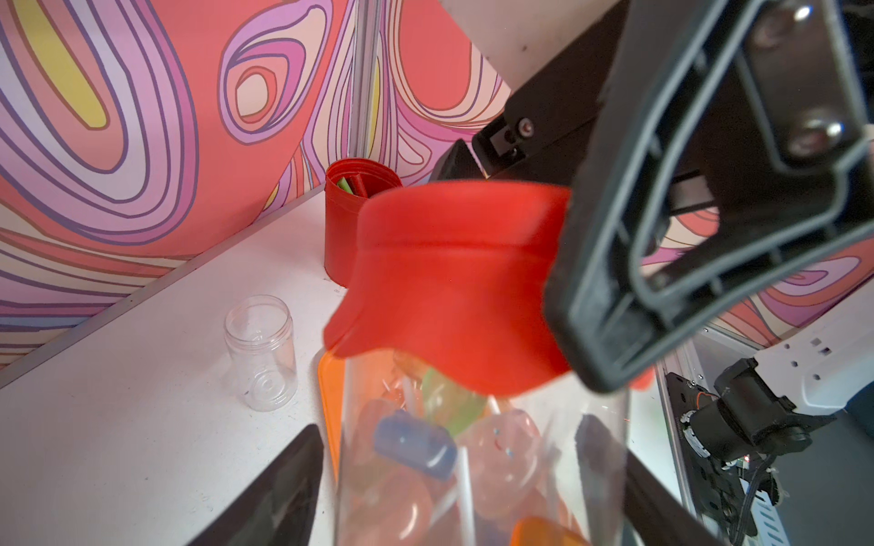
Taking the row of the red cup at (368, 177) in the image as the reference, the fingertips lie below it.
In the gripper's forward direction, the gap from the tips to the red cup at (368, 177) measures 41.4 cm.
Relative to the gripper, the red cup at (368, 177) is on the left.
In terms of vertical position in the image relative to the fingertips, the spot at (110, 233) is further up.
